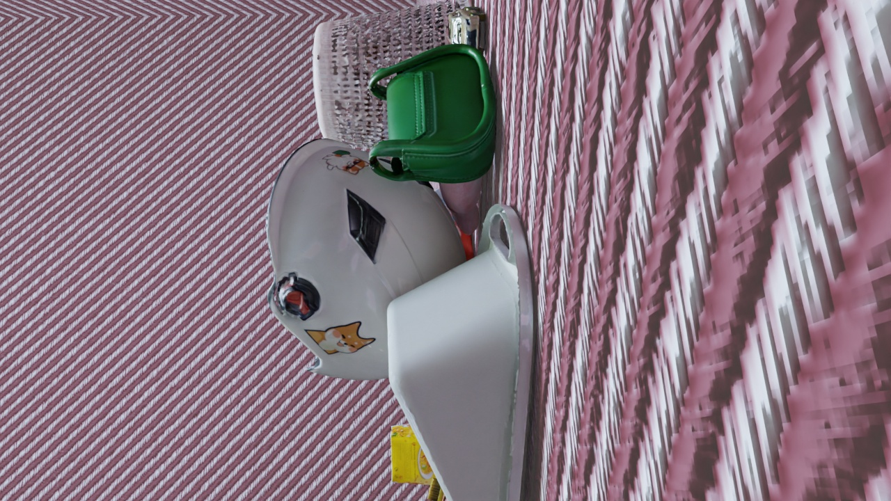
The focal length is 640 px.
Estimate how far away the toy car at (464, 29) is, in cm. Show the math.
Edge pixels: (478, 7), (478, 49)
Real size ≈ 4.4 cm
Size in the image = 49 - 7 = 42 px
Distance from the camera = focal length * real size / size in the image = 640 * 4.4 / 42 = 67.0 cm
